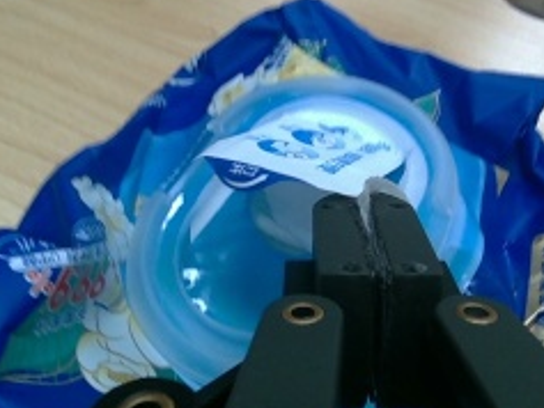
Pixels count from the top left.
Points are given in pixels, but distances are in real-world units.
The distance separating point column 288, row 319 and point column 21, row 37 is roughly 20.5 centimeters.
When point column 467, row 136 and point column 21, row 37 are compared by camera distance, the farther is point column 21, row 37.
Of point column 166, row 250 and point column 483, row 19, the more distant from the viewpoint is point column 483, row 19.
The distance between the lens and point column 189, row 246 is 14.1 centimeters.
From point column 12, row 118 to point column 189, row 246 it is 9.8 centimeters.
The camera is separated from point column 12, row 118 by 19.2 centimeters.
